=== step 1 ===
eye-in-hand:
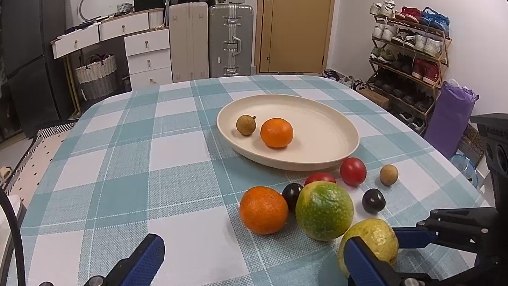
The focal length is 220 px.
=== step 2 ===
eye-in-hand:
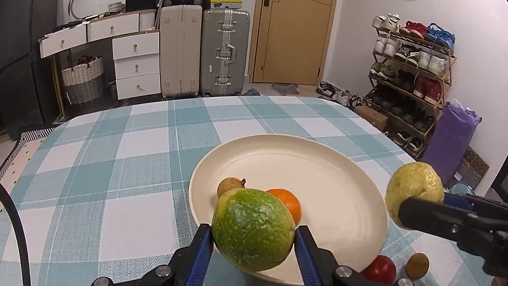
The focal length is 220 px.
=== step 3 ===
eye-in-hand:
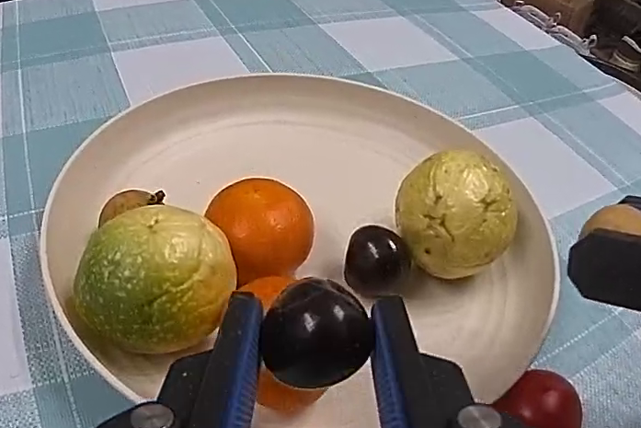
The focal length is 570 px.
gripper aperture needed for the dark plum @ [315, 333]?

0.9 inches

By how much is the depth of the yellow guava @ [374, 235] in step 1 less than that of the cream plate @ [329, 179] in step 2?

4.9 inches

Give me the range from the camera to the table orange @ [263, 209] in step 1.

6.4 inches

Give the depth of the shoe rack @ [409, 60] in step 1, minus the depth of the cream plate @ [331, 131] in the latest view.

41.0 inches

